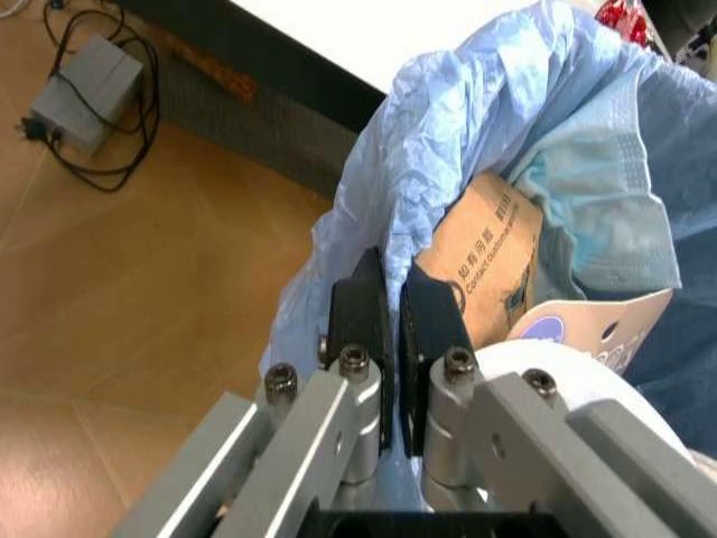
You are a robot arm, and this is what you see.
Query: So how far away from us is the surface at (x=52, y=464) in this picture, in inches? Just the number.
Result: 25.7
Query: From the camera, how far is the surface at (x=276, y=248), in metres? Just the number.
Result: 1.032
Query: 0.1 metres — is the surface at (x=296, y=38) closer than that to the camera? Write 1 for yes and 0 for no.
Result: 0
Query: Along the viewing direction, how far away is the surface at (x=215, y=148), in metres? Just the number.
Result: 1.050
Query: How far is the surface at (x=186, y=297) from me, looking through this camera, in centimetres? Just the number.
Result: 86.9
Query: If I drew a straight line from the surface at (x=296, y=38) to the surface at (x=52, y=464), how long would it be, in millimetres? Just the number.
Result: 778
